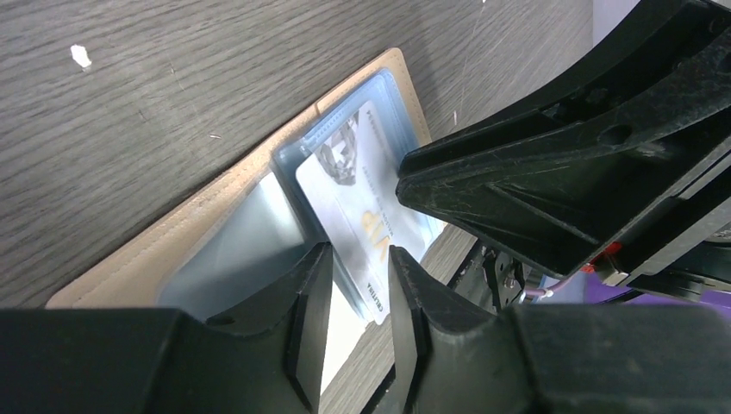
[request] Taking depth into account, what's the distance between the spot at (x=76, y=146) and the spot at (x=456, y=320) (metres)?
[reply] Roughly 0.098 meters.
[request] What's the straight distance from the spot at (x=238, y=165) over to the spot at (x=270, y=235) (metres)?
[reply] Roughly 0.026 meters.
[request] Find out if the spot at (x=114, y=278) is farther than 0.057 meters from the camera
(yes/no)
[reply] Yes.
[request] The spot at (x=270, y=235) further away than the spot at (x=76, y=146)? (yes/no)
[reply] Yes.
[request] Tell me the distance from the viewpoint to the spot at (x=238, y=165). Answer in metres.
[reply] Roughly 0.120 meters.
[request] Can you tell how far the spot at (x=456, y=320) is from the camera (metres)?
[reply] Roughly 0.075 meters.
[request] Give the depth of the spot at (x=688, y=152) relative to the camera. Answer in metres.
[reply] Roughly 0.117 meters.
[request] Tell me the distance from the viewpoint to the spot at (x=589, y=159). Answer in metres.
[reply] Roughly 0.133 meters.
